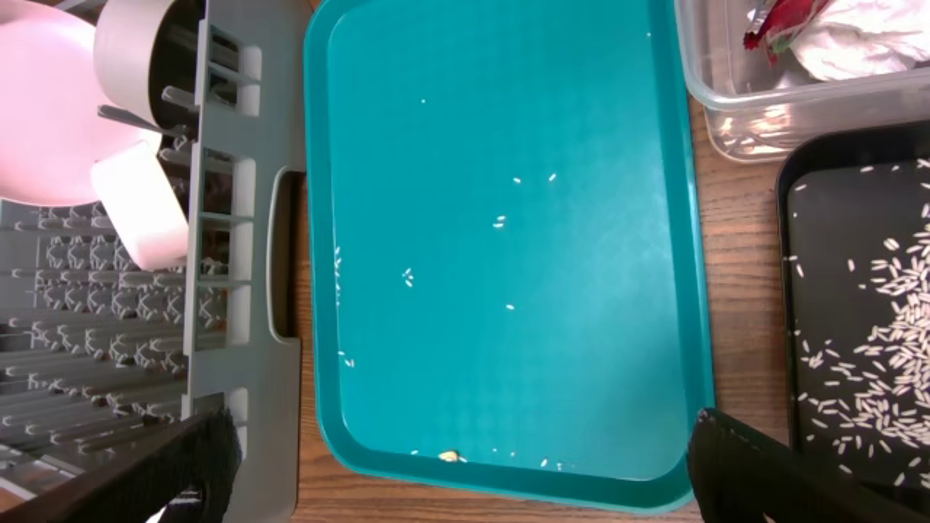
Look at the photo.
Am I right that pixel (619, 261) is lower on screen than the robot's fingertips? no
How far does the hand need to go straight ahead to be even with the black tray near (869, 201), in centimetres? approx. 16.8 centimetres
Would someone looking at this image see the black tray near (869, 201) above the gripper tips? yes
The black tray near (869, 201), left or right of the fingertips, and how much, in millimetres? right: 216 millimetres
